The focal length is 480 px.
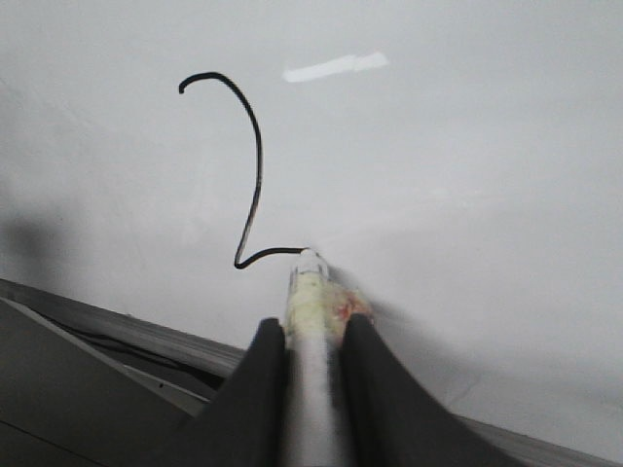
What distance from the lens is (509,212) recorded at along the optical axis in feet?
0.510

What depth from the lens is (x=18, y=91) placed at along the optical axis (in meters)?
0.328

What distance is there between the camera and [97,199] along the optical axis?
305 millimetres

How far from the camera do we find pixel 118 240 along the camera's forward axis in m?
0.307

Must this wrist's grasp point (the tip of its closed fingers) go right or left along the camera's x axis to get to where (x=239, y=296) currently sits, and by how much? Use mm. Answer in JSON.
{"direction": "left", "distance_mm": 40}

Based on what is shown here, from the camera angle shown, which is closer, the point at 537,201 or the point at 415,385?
the point at 415,385

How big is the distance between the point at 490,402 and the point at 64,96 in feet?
0.928

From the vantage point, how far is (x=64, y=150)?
12.26 inches

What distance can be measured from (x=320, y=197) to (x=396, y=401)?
12.7 cm

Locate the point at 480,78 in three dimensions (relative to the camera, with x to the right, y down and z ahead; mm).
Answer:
(50, -44, 146)

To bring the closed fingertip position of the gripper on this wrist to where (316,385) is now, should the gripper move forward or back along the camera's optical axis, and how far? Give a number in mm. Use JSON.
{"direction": "back", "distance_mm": 26}

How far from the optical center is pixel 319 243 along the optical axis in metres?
0.207

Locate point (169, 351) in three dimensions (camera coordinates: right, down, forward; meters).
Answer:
(-0.091, 0.080, 0.298)

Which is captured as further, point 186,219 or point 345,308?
point 186,219

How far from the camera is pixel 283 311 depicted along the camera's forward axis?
0.774 feet

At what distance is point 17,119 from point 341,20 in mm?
284

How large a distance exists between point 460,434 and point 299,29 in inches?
5.96

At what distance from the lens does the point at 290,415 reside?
0.287 feet

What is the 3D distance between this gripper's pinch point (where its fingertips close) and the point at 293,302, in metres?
0.014

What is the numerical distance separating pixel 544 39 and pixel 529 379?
0.117m

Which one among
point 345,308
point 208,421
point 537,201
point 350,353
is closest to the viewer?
point 208,421

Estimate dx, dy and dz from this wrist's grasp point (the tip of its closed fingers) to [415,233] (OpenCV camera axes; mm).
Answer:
(37, -28, 61)

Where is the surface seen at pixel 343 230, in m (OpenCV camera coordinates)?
(0.011, 0.003, 0.197)

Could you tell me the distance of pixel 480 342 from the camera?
0.180 meters

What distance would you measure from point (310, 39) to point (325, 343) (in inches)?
4.65

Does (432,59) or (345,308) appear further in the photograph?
(432,59)

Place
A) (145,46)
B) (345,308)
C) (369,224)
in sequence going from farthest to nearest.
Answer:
(145,46) → (369,224) → (345,308)
